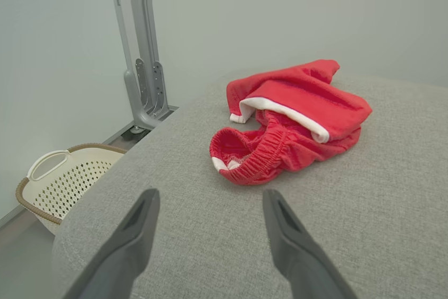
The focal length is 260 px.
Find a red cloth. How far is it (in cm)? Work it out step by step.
Position in the image: (310, 115)
Opposite edges: (210, 146), (349, 93)
Size in the image = √((349 − 210)² + (146 − 93)²) = 149 px
Physical size ≈ 14.5 cm
Distance = focal length × physical size ÷ size in the image = 260 × 14.5 ÷ 149 = 25.3 cm
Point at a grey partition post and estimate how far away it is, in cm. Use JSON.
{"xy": [145, 83], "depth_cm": 94.7}
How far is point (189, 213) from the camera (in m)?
0.22
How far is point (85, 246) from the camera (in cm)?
22.2
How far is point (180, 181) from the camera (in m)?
0.25
